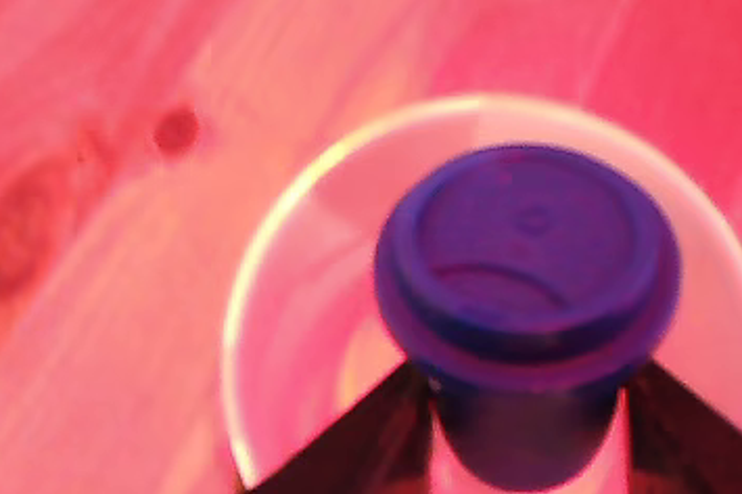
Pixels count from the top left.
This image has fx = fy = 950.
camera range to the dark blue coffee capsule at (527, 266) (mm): 96
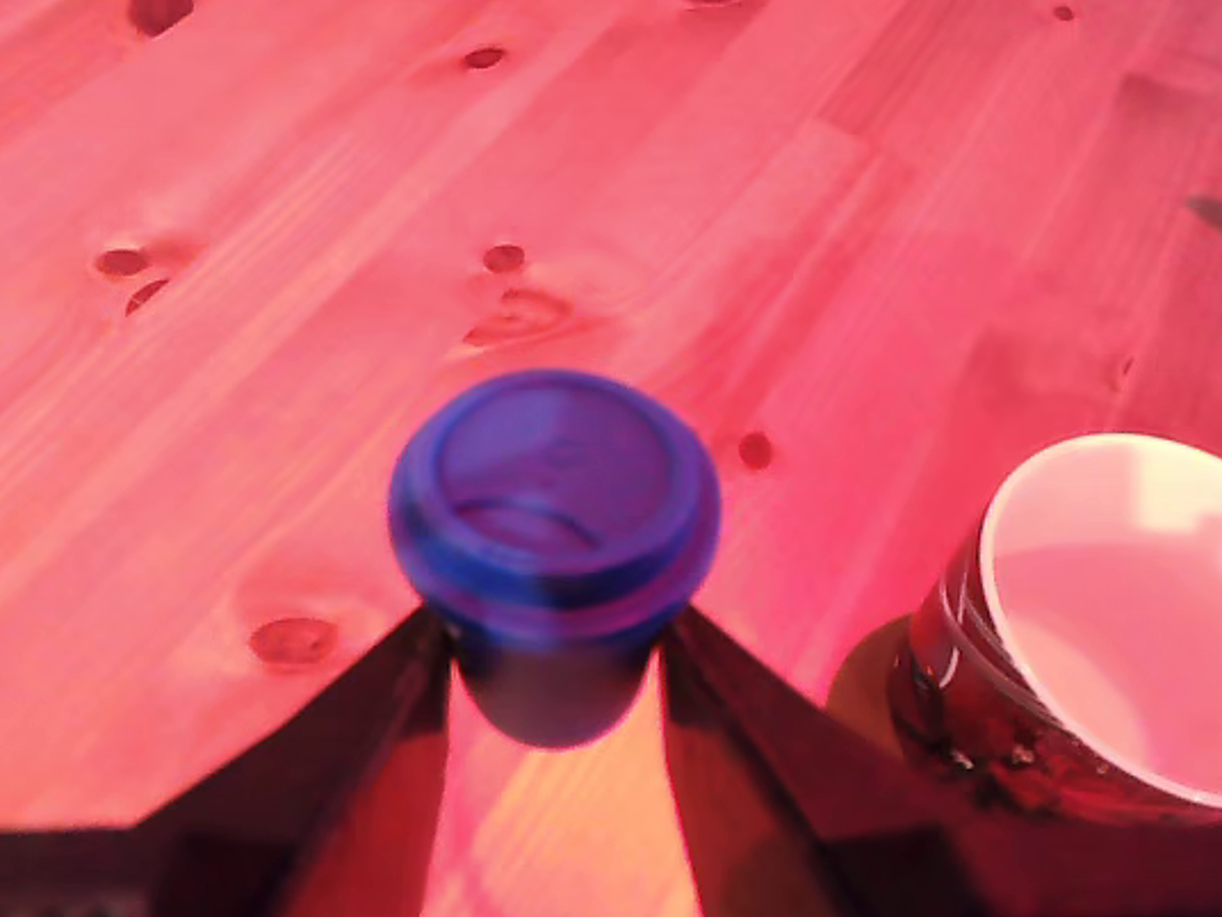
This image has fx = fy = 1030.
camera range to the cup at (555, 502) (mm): 98
